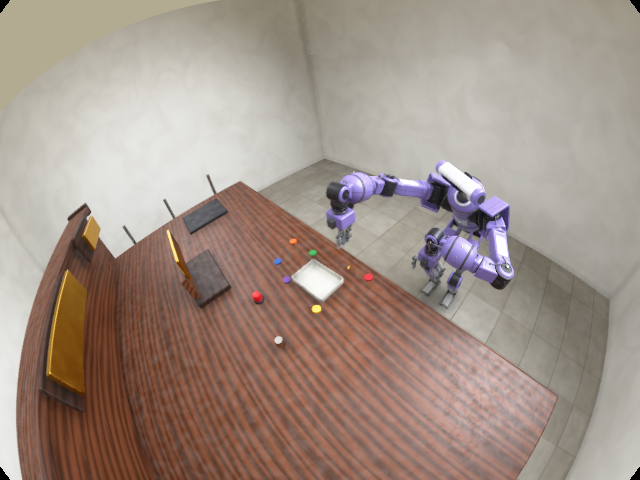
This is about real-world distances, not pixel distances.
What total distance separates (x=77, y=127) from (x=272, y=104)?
2711 mm

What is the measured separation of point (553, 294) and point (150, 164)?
15.478 ft

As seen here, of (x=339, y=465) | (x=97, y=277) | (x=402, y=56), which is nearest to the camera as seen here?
(x=339, y=465)

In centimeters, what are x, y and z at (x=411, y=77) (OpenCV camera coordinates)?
(101.4, -180.0, 205.0)

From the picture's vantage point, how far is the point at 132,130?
1969mm

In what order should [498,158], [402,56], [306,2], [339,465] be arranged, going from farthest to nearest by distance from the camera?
[306,2], [402,56], [498,158], [339,465]

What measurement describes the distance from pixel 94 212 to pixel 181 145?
146.7 cm

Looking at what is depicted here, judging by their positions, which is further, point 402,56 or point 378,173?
point 378,173

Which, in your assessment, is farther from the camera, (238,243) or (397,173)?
(397,173)

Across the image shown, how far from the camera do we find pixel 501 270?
720 mm

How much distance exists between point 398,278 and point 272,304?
1284 mm

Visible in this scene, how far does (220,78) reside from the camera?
237.0 centimetres

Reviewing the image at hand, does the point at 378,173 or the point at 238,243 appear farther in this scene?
the point at 378,173

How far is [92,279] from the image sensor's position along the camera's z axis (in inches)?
41.57

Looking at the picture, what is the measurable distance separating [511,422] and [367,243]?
6.652ft

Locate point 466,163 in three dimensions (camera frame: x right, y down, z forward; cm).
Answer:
(161.1, -84.1, 215.9)

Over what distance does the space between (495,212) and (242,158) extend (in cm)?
317.5

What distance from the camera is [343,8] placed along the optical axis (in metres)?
1.951

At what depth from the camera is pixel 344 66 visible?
260.4 centimetres

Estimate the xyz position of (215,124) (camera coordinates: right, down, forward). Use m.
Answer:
(-1.385, -1.531, 2.663)

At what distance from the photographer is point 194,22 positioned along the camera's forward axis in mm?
1713

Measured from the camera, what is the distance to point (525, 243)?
77.07 inches

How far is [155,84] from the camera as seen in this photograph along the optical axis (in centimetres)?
188.1
